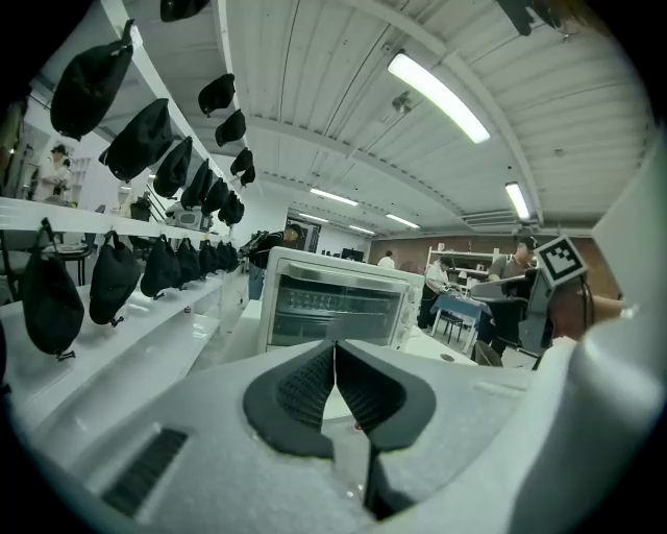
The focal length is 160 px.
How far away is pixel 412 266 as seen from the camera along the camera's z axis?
4633 mm

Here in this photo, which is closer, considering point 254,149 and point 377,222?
point 254,149

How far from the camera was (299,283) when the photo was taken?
1.135 ft

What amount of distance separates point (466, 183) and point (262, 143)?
3.880 meters

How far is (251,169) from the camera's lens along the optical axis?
1.272 meters

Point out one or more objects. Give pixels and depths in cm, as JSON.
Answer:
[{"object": "oven", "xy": [331, 301], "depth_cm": 37.9}]

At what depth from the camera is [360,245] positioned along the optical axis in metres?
5.447

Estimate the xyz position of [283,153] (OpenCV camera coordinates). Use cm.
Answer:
(-97.6, -219.8, 268.9)

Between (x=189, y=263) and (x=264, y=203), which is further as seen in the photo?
(x=264, y=203)

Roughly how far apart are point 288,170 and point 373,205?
2641 mm

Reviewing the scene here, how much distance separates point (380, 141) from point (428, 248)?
12.757 ft

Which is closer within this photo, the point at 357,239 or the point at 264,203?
the point at 264,203

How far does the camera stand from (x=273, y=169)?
11.098ft

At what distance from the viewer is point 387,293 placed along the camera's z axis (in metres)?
0.418

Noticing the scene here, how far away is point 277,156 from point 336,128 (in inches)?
60.81

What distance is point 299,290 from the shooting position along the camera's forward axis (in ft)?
1.149

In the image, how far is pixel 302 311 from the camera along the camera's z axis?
0.359m

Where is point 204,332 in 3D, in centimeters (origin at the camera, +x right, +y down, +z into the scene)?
(-112.4, 59.7, 109.4)
